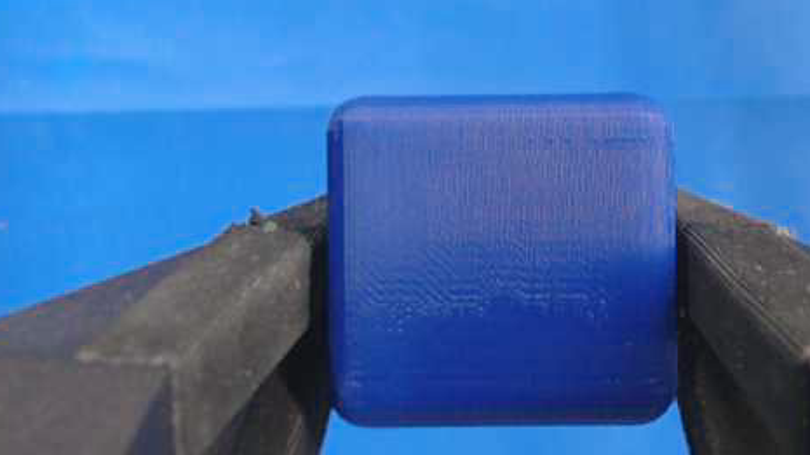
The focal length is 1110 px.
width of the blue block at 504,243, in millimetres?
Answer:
42 mm
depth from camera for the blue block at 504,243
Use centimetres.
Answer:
13.5 cm
